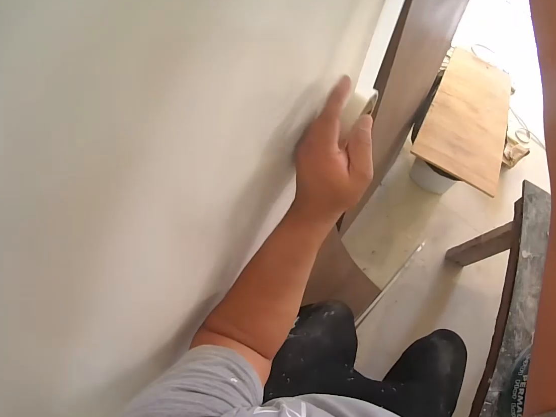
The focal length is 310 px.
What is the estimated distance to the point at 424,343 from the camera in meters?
0.587

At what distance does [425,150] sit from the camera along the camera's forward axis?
2.313 feet

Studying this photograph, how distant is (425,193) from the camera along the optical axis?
108.7 cm

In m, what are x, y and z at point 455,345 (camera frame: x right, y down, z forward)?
(0.391, 0.316, 0.565)

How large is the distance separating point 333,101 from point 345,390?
18.79 inches

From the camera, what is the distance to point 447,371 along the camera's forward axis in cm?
50.8

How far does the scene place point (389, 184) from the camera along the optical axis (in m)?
1.117

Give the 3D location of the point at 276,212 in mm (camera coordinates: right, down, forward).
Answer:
(-2, 5, 408)

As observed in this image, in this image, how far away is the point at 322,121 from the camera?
11.51 inches

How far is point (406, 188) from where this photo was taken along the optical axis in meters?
1.096

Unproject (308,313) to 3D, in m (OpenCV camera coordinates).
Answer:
(0.066, 0.241, 0.681)

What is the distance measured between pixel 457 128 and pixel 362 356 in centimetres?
73.6

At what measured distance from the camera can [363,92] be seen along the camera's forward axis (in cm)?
30.2

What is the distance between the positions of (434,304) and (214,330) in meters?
0.838

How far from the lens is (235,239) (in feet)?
1.213
